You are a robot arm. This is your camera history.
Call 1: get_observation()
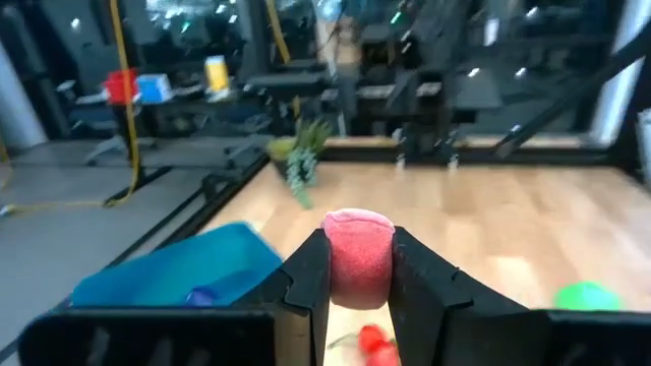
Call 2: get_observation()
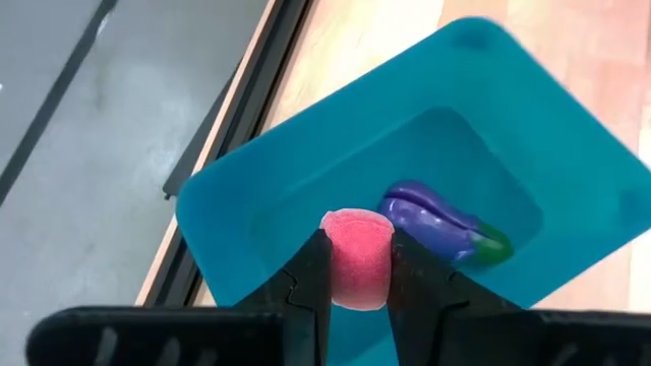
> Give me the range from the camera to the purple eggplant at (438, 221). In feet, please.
0.5 ft or so.
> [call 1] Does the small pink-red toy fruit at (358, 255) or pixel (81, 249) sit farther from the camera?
Pixel (81, 249) is the more distant one.
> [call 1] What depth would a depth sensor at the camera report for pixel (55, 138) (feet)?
13.2 ft from the camera.
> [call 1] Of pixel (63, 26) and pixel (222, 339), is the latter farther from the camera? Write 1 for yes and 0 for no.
0
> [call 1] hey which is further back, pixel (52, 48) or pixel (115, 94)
pixel (52, 48)
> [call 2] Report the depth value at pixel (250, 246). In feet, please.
Depth: 0.7 ft.
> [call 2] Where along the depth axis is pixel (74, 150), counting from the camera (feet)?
4.1 ft.
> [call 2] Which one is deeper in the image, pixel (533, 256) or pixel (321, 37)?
Farther: pixel (321, 37)
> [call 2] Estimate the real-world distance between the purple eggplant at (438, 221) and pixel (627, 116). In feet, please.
That's roughly 0.5 ft.
